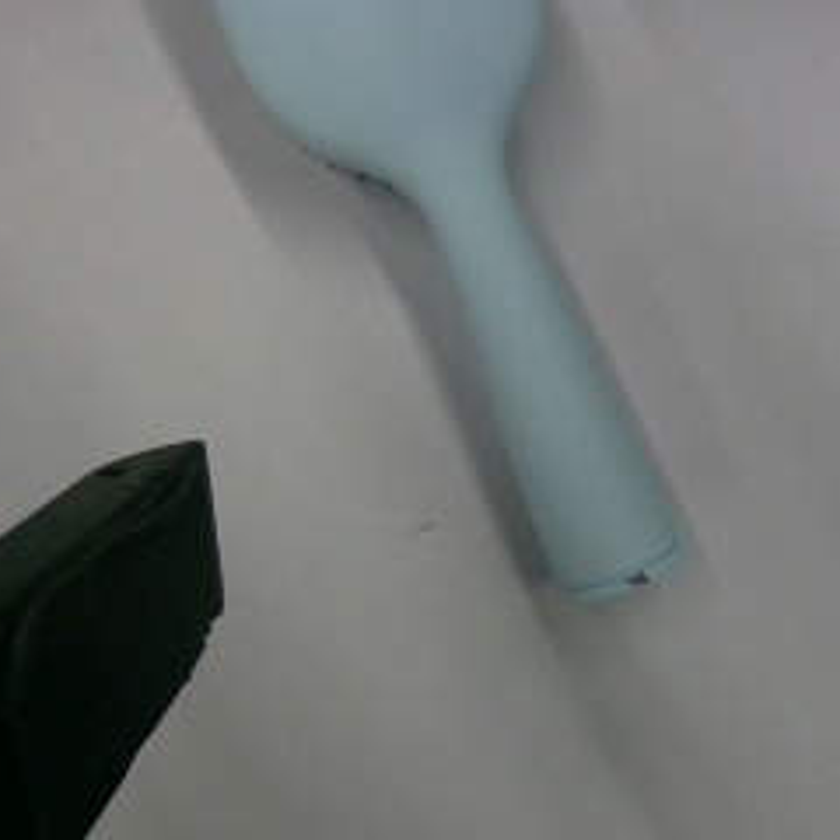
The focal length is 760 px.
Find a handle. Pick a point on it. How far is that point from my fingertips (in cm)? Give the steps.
Where the fingertips would meet: pixel (576, 463), depth ~ 11.2 cm
Handle: pixel (607, 530), depth ~ 16.4 cm
Ahead = object depth - fingertip depth = 16.4 - 11.2 = 5.2 cm
Right of the fingertips ~ 1.1 cm
Down from the fingertips ~ 1.7 cm
Distance = sqrt(ahead**2 + right**2 + down**2) = sqrt(5.2**2 + 1.1**2 + 1.7**2) = 5.6 cm
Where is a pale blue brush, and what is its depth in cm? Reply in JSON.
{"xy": [386, 78], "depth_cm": 16.1}
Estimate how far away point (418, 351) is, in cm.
19.5
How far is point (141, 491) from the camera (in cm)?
6.7
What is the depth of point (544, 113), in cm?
20.2
